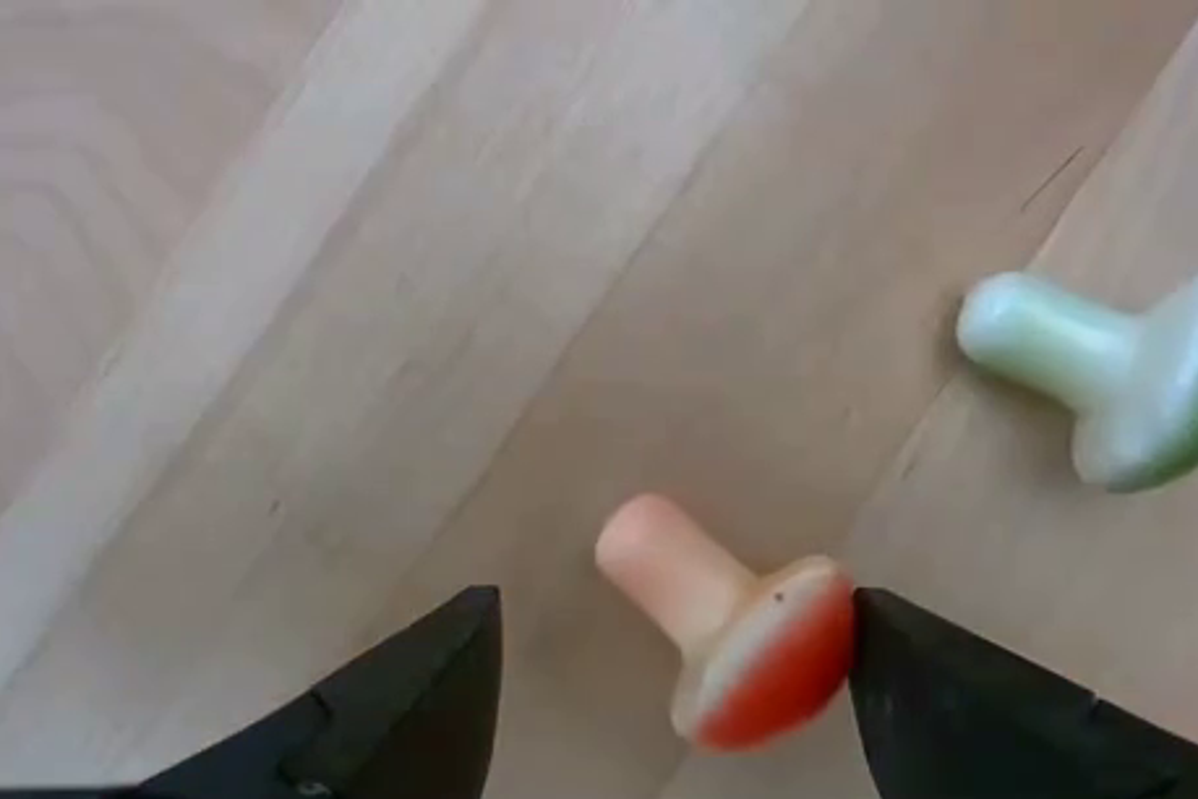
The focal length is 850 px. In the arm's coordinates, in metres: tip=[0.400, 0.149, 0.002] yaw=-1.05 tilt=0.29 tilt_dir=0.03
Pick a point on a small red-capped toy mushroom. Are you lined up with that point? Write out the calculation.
Small red-capped toy mushroom: at (734, 635)
Going straight down, the gripper lands at: (683, 626)
Error right in the picture ≈ 0.002 m
Error up in the picture ≈ 0.002 m
Picture right, in the arm's axes = (cos(yaw), sin(yaw)) = (cos(-1.05), sin(-1.05)) = (0.498, -0.867)
Picture up, in the arm's axes = (-sin(yaw), cos(yaw)) = (0.867, 0.498)
Move = error right × picture right + error up × picture up = 0.002 × (0.498, -0.867) + 0.002 × (0.867, 0.498) = (0.003, -0.001) m
Goal = tip + move = (0.400, 0.149) + (0.003, -0.001) = (0.403, 0.148) m
Length of the move = √(0.003² + (-0.001)²) = 0.003 m
Lined up (within 0.02 m)? 0.003 < 0.02, so yes
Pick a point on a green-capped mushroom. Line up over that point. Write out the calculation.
Green-capped mushroom: at (1121, 372)
Going straight down, the gripper lands at: (683, 626)
Error right in the picture ≈ 0.052 m
Error up in the picture ≈ 0.032 m
Picture right, in the arm's axes = (cos(yaw), sin(yaw)) = (cos(-1.05), sin(-1.05)) = (0.498, -0.867)
Picture up, in the arm's axes = (-sin(yaw), cos(yaw)) = (0.867, 0.498)
Move = error right × picture right + error up × picture up = 0.052 × (0.498, -0.867) + 0.032 × (0.867, 0.498) = (0.054, -0.029) m
Goal = tip + move = (0.400, 0.149) + (0.054, -0.029) = (0.454, 0.120) m
Length of the move = √(0.054² + (-0.029)²) = 0.061 m
Lined up before the move (within 0.02 m)? 0.061 ≥ 0.02, so no
